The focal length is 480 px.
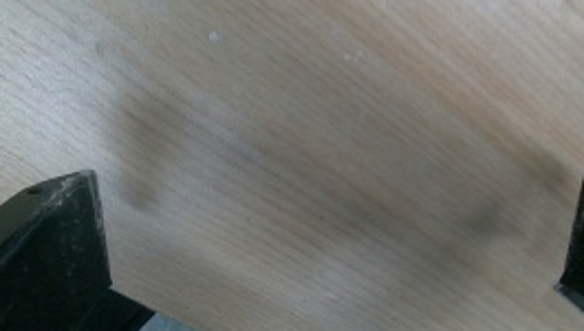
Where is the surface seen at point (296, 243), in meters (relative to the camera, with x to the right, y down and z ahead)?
(0.001, 0.017, 0.106)

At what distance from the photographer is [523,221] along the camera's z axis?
0.328ft

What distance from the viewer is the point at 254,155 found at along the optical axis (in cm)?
9.8

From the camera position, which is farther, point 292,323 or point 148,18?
point 292,323

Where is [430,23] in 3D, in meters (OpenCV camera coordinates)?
(0.024, -0.025, 0.083)

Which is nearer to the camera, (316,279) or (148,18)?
(148,18)

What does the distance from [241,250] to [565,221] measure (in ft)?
0.23

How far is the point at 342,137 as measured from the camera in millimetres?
95

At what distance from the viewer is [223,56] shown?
3.52 inches

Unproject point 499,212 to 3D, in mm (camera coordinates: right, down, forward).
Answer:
(44, 10, 100)

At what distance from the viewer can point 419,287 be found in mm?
109

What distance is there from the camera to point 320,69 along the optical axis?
3.49 inches

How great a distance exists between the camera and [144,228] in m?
0.11

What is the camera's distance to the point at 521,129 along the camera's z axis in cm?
9.0

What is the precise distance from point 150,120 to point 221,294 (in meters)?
0.04

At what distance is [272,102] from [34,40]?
1.78 inches

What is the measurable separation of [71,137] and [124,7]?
0.03m

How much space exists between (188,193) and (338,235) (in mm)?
33

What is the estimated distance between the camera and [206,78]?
91 mm

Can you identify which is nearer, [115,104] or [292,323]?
[115,104]
